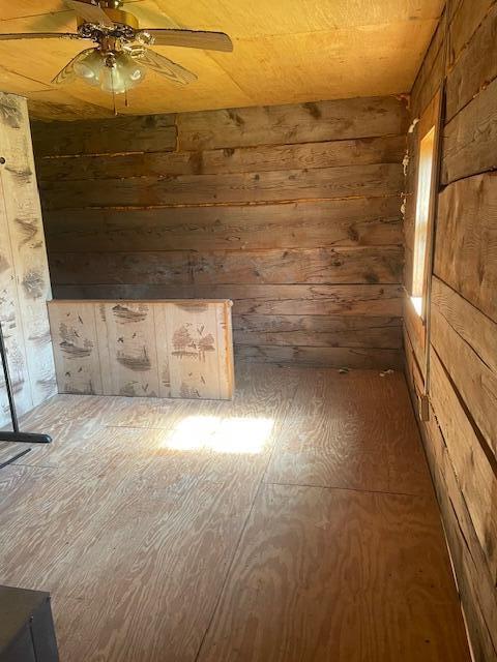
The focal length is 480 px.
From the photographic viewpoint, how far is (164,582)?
1.77 m

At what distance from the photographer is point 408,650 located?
147 centimetres

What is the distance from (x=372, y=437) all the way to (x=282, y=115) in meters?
2.59

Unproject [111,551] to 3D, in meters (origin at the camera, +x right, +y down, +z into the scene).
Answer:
(-0.55, 0.89, 1.94)

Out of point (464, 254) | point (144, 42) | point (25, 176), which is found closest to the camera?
point (464, 254)

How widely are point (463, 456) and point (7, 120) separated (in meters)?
3.38

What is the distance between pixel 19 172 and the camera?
10.9ft

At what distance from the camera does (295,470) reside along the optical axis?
8.21 feet

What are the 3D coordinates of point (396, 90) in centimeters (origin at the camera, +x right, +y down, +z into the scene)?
(107, -174, 348)

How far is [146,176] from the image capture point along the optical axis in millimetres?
4203

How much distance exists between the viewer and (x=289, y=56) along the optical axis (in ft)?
8.63

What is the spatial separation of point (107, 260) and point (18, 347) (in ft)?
4.45

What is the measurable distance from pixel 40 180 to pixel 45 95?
45.6 inches

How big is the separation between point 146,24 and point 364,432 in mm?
2424

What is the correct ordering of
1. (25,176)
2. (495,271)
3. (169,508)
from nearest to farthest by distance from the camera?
(495,271), (169,508), (25,176)

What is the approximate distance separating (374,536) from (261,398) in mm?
1662

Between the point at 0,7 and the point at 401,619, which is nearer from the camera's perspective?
the point at 401,619

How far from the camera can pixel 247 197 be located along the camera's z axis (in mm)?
4043

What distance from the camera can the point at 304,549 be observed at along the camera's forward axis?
191cm

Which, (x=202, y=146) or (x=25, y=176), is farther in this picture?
(x=202, y=146)

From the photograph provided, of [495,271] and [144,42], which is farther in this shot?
[144,42]

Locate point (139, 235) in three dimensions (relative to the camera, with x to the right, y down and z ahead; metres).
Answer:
(-0.98, -0.86, 4.33)

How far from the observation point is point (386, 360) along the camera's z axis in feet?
13.4
